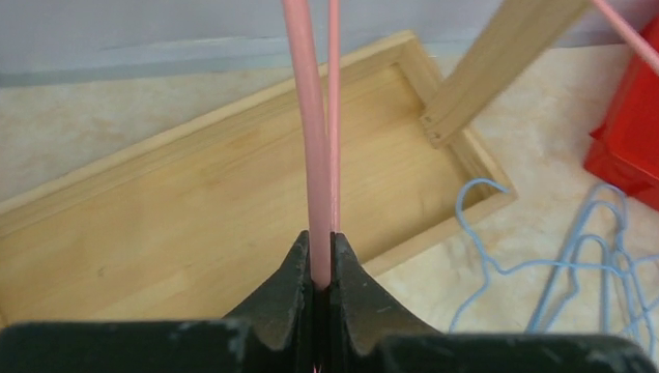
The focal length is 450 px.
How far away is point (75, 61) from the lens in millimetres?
555

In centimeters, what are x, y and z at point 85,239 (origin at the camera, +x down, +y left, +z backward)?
(5.8, 26.7, -48.2)

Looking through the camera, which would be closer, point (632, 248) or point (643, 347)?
point (643, 347)

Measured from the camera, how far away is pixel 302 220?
1.659 ft

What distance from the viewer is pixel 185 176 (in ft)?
1.678

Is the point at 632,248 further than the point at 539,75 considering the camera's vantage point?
No

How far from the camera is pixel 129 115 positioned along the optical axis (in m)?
0.537

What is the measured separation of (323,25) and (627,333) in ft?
1.635

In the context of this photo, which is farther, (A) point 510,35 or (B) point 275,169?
(B) point 275,169

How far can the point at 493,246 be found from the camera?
0.513m

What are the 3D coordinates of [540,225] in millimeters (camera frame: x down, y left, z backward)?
(45, -246, -524)

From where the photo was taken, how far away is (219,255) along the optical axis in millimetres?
487

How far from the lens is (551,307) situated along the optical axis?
0.496 meters

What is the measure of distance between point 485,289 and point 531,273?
2.28 inches

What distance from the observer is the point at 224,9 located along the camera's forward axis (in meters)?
0.521

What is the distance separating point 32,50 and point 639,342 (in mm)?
776

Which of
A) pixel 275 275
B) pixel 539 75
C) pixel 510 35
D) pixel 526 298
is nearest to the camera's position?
pixel 275 275

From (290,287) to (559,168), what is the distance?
0.538 meters

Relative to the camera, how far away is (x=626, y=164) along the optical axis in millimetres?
475

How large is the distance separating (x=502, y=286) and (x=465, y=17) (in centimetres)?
34.3

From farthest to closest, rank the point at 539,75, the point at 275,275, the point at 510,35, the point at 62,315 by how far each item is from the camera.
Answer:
the point at 539,75, the point at 62,315, the point at 510,35, the point at 275,275

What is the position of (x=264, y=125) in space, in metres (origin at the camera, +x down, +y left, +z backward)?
(-0.072, 0.078, -0.535)

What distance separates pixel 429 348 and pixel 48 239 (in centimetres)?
54.9
